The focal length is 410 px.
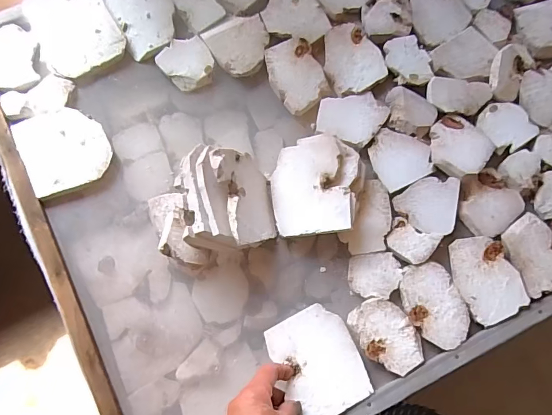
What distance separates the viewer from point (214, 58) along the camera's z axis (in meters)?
0.561

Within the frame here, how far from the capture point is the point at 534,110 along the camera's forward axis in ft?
1.771

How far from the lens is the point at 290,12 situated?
0.572m

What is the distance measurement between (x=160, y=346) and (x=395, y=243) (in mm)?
316

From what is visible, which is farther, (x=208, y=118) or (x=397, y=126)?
(x=208, y=118)

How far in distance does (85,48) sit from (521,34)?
59.9cm

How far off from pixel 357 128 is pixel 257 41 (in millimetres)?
183

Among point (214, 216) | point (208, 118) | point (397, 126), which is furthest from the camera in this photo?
point (208, 118)

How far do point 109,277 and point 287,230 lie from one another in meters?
0.239

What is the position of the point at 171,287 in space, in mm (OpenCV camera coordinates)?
(-135, 104, 535)

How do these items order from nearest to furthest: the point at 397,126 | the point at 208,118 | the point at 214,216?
the point at 214,216, the point at 397,126, the point at 208,118

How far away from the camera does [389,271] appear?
49.4 cm

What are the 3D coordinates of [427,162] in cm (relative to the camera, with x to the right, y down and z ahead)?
(19.0, -5.6, 51.6)

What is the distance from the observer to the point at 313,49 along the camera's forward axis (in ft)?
1.842

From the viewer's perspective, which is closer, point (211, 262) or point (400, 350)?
point (400, 350)

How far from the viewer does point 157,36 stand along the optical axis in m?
0.563

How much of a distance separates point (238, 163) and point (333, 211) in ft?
0.412

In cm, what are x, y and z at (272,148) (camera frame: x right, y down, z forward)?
(-0.4, -8.3, 58.5)

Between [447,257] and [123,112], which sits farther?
[123,112]

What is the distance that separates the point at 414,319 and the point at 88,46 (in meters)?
0.544

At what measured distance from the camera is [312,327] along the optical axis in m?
0.476

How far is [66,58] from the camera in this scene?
1.820 feet

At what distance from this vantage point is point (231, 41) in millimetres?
563
